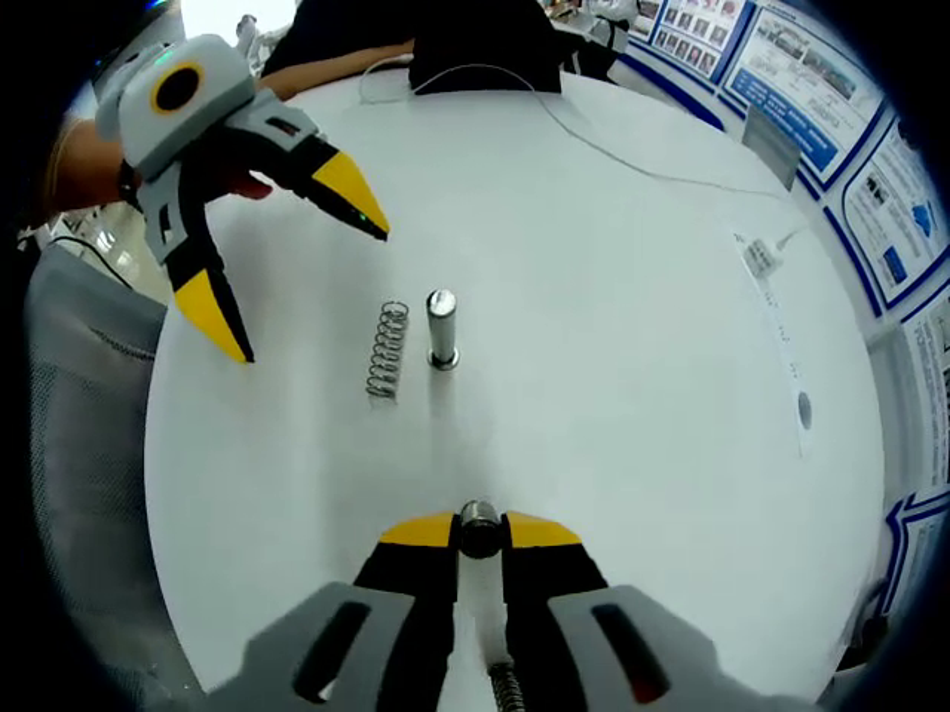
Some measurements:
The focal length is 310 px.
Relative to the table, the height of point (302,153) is 0.088 m.
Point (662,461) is 0.000 m above the table.
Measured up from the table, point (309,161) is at 0.086 m.
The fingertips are 0.022 m off the table.
